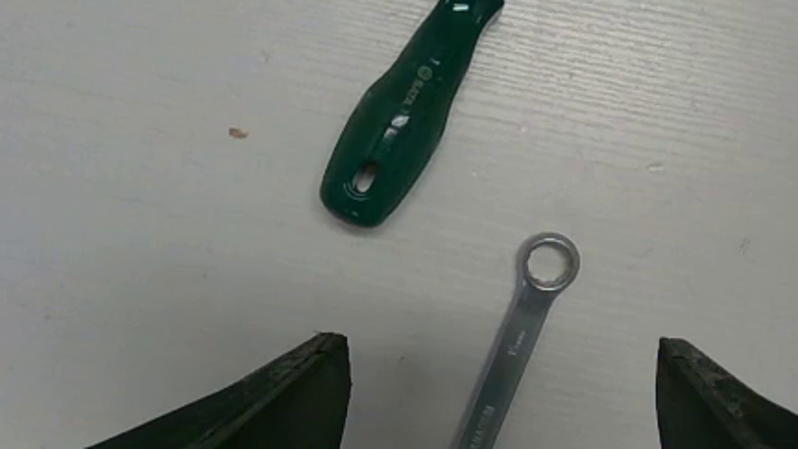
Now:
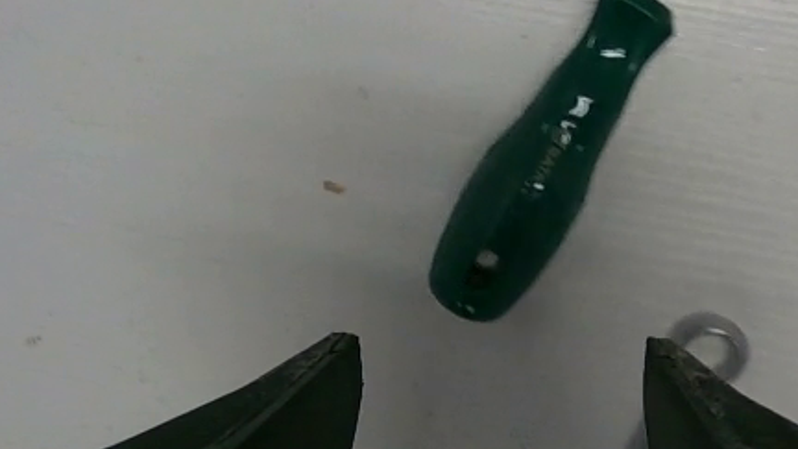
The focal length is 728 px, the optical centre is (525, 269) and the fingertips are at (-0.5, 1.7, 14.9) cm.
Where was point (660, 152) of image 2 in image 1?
[501, 103]
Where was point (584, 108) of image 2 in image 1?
[443, 53]
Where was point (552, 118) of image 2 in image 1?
[418, 60]
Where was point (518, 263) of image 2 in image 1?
[393, 177]
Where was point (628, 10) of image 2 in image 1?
out of view
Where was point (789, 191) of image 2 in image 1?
[600, 133]
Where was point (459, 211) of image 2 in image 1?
[345, 134]
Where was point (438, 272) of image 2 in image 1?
[327, 185]
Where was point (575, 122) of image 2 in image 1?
[436, 61]
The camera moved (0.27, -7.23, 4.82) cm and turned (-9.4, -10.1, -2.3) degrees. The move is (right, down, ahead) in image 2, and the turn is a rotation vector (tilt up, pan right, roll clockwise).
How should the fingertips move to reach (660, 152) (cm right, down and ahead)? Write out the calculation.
Match in image 1: (501, 103)
Lens distortion: small
With the camera's turn undone = (501, 103) rotated by (9.4, 10.1, 2.3) degrees = (642, -30)
Parallax in y = -30 − 152 = -182 px
Pixels from centre = -30 − 269 = -299 px
Depth = (focal length × move down − pixels from centre × move ahead) / parallax = (728 × (-7.23) − (-299) × 4.82) / (-182) = (-5263.44 − (-1441.18)) / (-182) = -3822.26 / (-182) = 21.0 cm
Right of the camera = (x − centre x) × depth / focal length = (660 − 525) × 21.0 / 728 = 3.9 cm
Down from the camera = (y − centre y) × depth / focal length = (152 − 269) × 21.0 / 728 = -3.4 cm
Offset = (right, down, depth) − fingertips = (3.9, -3.4, 21.0) − (-0.5, 1.7, 14.9) = (4.4, -5.1, 6.1) cm
Is that point where the fingertips would close? no
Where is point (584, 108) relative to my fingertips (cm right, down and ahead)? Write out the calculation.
Match in image 1: (443, 53)
Lens distortion: small
With the camera's turn undone = (443, 53) rotated by (9.4, 10.1, 2.3) degrees = (583, -85)
Parallax in y = -85 − 108 = -193 px
Pixels from centre = -85 − 269 = -354 px
Depth = (focal length × move down − pixels from centre × move ahead) / parallax = (728 × (-7.23) − (-354) × 4.82) / (-193) = (-5263.44 − (-1706.28)) / (-193) = -3557.16 / (-193) = 18.4 cm
Right of the camera = (x − centre x) × depth / focal length = (584 − 525) × 18.4 / 728 = 1.5 cm
Down from the camera = (y − centre y) × depth / focal length = (108 − 269) × 18.4 / 728 = -4.1 cm
Offset = (right, down, depth) − fingertips = (1.5, -4.1, 18.4) − (-0.5, 1.7, 14.9) = (2.0, -5.8, 3.5) cm
Is that point where the fingertips would close? no
